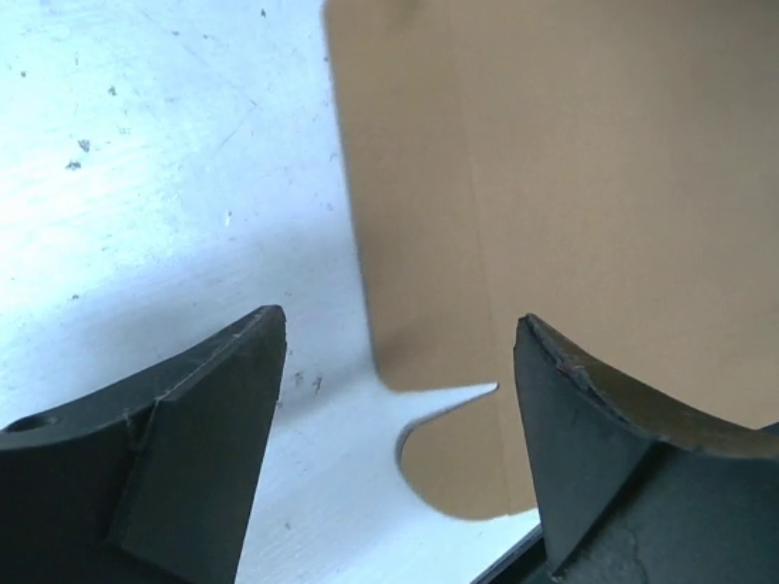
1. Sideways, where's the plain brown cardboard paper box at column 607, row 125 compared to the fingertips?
Something like 0.094 meters to the right.
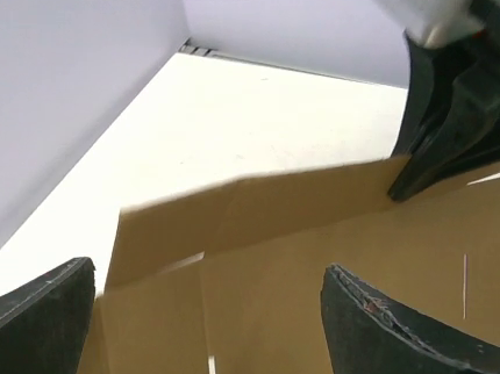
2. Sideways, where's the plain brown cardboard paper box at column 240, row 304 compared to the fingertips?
Something like 0.015 meters to the right.
